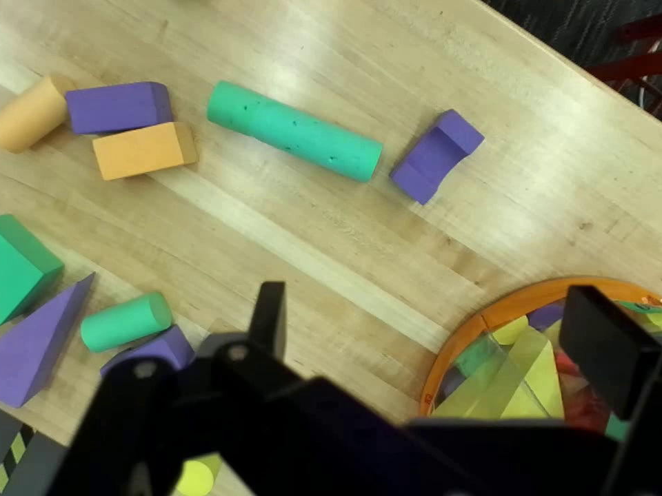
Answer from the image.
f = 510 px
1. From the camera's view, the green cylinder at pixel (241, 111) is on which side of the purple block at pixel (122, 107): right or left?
right
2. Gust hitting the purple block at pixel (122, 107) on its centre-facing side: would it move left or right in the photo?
left
